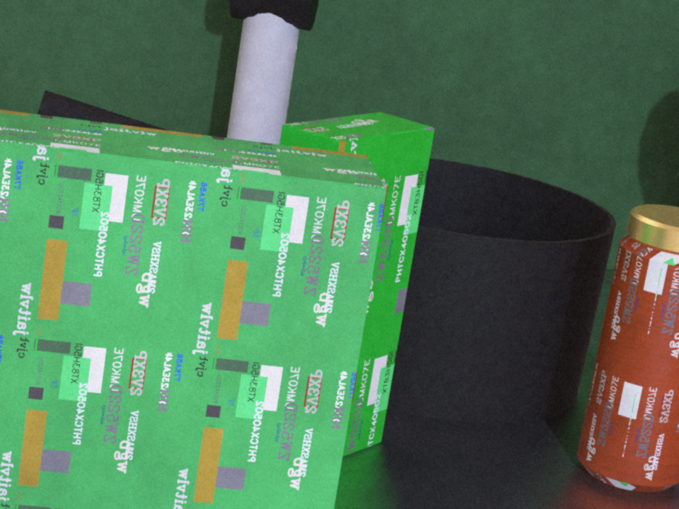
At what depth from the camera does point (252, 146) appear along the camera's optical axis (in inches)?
32.98

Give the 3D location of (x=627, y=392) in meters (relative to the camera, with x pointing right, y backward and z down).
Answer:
(0.159, -1.051, 0.076)

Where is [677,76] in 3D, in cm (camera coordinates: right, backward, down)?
(26.7, -150.1, -14.0)

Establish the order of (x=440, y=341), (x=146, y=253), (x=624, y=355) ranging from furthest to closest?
(x=440, y=341) → (x=624, y=355) → (x=146, y=253)

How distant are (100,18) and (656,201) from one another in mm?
466

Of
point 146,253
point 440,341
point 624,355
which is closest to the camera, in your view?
point 146,253

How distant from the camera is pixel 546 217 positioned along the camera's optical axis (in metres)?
1.270

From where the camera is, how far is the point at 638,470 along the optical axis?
1.058 m

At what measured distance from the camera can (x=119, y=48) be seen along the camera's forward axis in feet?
4.733

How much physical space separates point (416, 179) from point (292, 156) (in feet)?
0.687

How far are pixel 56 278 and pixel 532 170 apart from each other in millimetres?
769

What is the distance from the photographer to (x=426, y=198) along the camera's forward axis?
1.294 metres

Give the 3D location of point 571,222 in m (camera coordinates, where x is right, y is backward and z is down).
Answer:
(0.153, -1.252, -0.021)

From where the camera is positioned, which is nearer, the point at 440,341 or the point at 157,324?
the point at 157,324

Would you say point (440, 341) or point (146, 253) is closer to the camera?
point (146, 253)

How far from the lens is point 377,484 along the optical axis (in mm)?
1018

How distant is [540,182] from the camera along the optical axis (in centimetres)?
127.1

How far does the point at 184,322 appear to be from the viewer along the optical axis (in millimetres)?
805

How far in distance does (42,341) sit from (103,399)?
36 millimetres

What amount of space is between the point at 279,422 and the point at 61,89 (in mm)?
680

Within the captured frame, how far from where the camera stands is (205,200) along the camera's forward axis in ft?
2.596

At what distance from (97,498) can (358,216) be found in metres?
0.167
